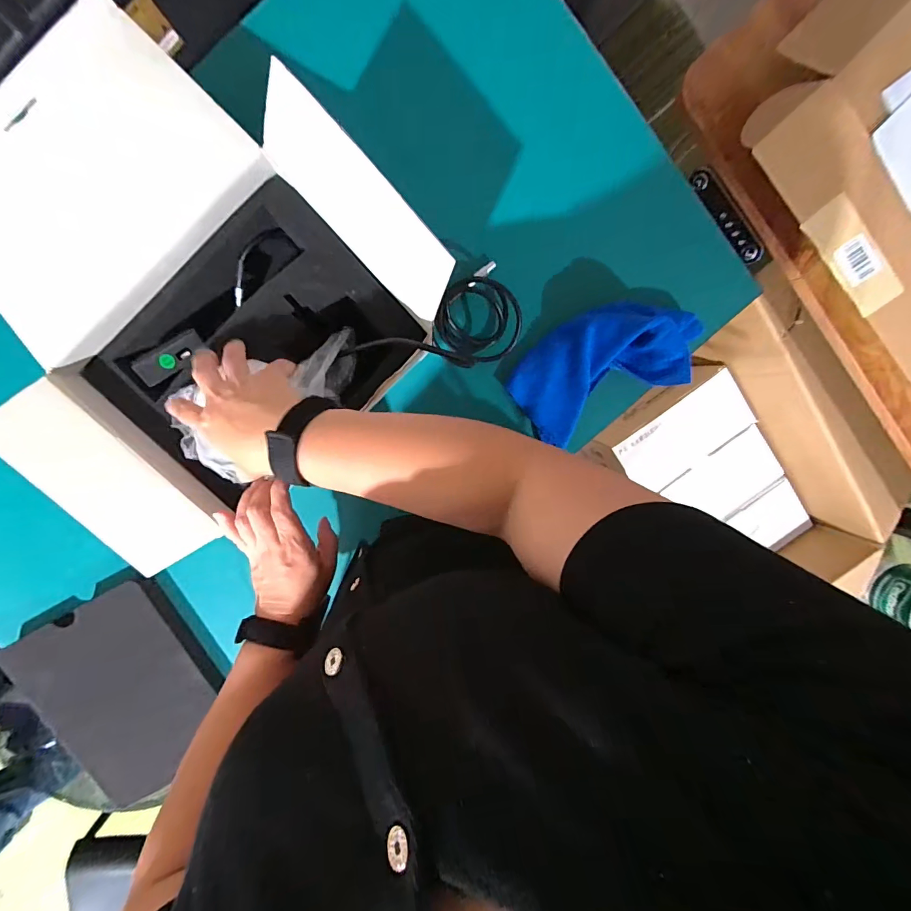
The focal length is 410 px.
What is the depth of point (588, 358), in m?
0.47
